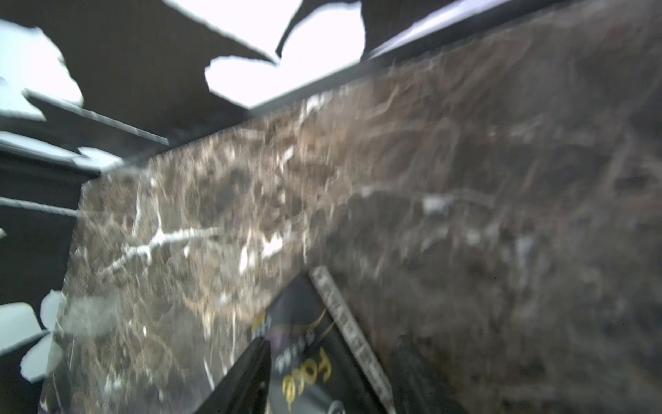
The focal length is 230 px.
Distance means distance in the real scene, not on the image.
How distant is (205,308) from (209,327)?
0.54 inches

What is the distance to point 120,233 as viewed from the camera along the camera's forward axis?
297 mm

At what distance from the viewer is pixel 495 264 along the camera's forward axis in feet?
0.277

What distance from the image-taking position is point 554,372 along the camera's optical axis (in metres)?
0.073

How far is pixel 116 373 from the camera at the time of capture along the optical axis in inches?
9.70

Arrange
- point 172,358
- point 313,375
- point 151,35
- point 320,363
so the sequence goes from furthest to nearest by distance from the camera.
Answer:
1. point 172,358
2. point 151,35
3. point 320,363
4. point 313,375

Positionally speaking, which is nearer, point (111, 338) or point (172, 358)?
point (172, 358)

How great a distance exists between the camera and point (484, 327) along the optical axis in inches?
3.29

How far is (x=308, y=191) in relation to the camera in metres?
0.137

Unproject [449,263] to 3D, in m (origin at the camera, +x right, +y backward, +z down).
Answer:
(0.049, -0.092, 0.019)

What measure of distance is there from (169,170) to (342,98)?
209mm

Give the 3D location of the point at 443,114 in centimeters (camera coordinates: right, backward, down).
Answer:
(5.1, -10.2, -4.0)

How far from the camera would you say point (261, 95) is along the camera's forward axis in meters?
0.201

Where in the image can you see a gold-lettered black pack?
(308, 352)

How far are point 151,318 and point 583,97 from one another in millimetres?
319

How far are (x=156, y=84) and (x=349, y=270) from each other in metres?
0.222

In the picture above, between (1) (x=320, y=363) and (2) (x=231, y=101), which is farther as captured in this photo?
(2) (x=231, y=101)

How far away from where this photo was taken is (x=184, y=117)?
0.246 m
